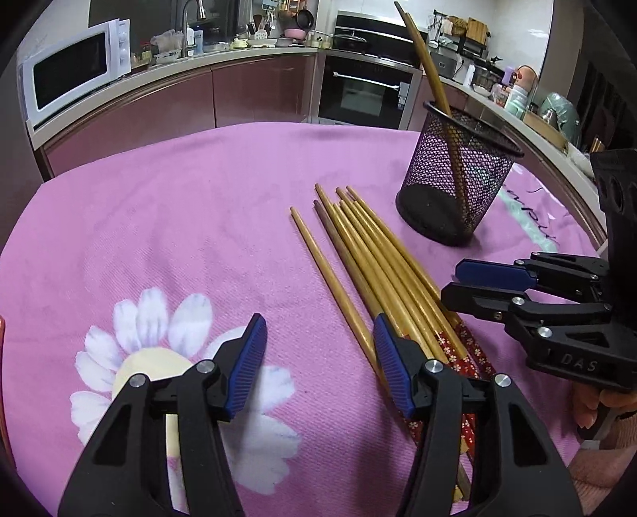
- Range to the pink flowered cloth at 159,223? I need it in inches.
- 5.8 in.
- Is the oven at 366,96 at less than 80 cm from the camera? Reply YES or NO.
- NO
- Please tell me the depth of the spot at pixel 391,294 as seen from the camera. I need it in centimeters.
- Estimated at 12.8 cm.
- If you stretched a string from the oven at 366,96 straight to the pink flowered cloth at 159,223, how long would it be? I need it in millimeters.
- Estimated: 2233 mm.
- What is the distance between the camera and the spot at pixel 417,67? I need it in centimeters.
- About 147.7 cm from the camera.
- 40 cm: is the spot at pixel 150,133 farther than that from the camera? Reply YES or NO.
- YES
